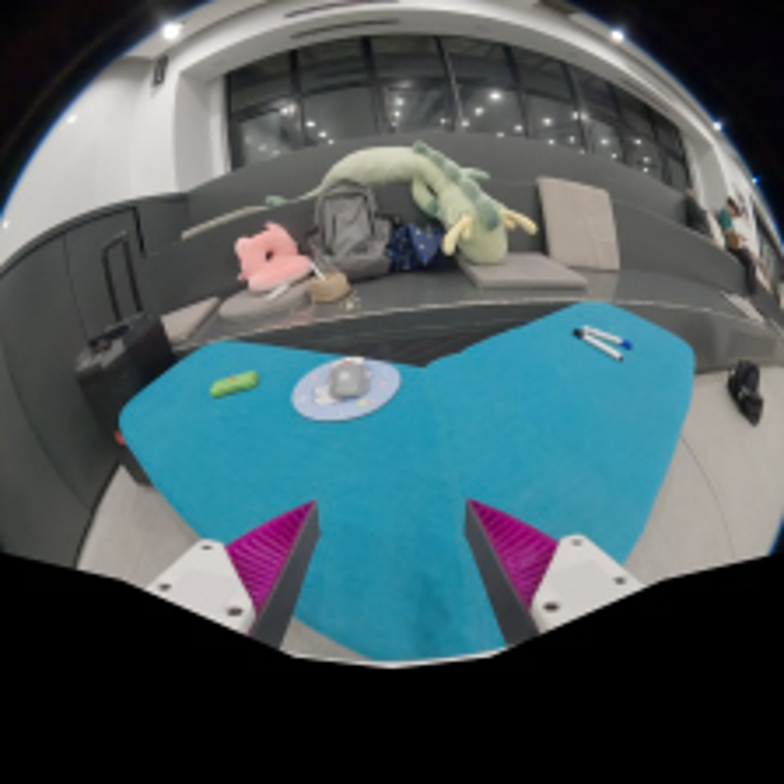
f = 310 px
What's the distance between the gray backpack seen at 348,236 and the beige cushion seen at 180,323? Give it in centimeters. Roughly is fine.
Around 80 centimetres.
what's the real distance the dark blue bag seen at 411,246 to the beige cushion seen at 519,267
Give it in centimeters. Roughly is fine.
Around 45 centimetres.
